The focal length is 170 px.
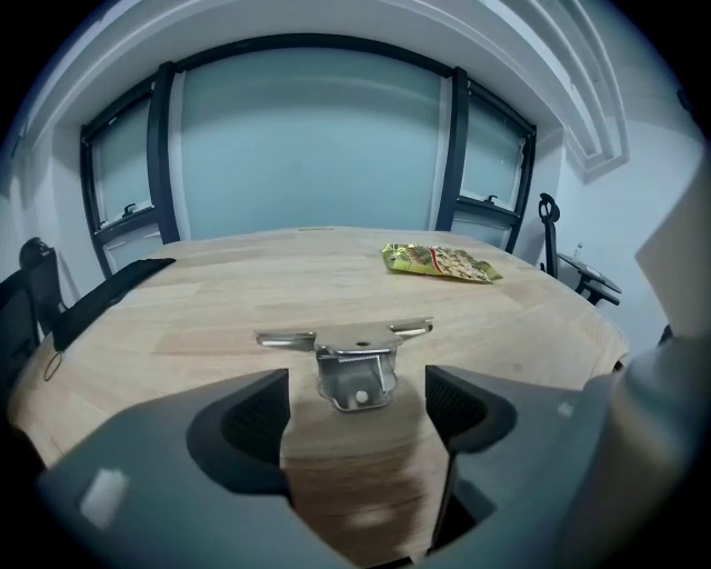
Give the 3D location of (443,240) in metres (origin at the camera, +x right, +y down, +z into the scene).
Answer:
(0.297, -0.162, 0.532)

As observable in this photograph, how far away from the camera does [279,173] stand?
2.251 feet

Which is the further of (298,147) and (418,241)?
(298,147)

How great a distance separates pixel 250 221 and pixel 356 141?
0.68m

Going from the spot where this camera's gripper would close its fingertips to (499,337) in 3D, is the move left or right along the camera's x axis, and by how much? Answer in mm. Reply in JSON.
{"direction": "right", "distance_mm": 149}

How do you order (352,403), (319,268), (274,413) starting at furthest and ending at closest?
(319,268) > (352,403) > (274,413)

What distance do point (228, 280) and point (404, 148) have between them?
1.02m

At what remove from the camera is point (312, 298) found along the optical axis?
0.20 m

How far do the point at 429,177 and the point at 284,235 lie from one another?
90.2 centimetres

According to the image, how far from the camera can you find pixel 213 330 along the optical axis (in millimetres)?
136

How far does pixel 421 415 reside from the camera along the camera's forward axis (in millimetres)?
90

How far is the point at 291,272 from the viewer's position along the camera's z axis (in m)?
0.25

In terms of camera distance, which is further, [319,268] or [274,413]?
[319,268]

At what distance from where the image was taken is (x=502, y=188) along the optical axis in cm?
96.5

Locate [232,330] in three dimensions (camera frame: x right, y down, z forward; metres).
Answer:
(-0.124, 0.043, 0.141)

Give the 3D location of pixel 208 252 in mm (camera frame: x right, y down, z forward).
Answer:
(-378, -87, 336)

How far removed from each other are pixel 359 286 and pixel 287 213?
0.78m

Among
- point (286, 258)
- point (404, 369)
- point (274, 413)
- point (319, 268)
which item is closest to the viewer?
point (274, 413)

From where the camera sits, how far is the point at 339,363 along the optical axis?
0.335 feet

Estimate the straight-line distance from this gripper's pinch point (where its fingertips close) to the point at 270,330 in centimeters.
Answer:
9.8

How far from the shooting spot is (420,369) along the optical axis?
12.1 cm

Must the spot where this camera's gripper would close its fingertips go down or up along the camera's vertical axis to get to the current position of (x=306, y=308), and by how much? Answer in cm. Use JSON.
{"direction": "up", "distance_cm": 3.0}

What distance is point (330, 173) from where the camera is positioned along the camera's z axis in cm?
74.5

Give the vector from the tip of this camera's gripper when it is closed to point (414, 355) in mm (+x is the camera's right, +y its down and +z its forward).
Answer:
(41, 5, 24)

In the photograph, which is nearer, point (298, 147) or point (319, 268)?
point (319, 268)

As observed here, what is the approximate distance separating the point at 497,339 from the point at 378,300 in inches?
5.64

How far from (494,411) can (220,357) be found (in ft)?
0.58
